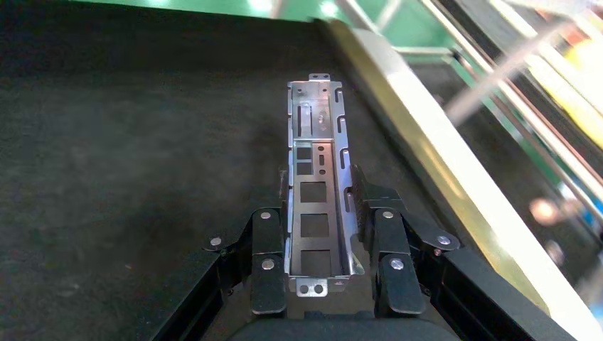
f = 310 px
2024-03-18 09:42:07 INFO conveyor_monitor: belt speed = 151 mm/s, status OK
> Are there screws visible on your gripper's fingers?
Yes, several screw heads can be seen on the fingers.
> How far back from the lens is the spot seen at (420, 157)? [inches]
14.1 inches
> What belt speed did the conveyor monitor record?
The recorded belt speed was 151 mm/s.
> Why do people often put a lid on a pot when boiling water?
A lid traps heat and steam, so the water boils faster.
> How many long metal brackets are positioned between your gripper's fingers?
There is one long metal bracket between the fingers.
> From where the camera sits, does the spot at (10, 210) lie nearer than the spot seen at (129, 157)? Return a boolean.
True
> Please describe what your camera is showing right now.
A black gripper is at the bottom of the view, with a long silvery metal part with cutouts between its fingers. Behind it is a dark, flat surface bordered on the right by a shiny metal rail. The background beyond the rail is blurry, and there is a green area along the top.
